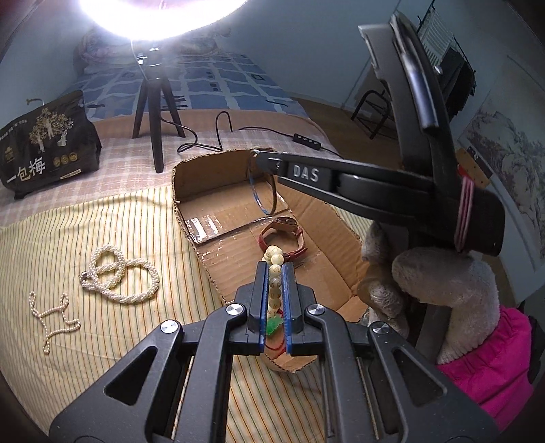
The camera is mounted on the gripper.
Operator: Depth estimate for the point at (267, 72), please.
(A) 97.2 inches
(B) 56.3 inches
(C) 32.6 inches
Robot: B
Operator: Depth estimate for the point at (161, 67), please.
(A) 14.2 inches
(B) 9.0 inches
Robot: B
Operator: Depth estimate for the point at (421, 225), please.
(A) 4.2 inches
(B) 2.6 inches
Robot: B
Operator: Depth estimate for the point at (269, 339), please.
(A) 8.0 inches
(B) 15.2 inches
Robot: A
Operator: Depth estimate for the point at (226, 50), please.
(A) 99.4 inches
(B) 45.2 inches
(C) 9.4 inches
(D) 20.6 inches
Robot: B
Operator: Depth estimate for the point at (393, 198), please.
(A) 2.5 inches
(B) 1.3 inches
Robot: A
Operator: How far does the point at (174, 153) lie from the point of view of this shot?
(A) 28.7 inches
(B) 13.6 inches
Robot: B
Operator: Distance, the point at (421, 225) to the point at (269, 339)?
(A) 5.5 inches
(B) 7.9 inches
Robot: B
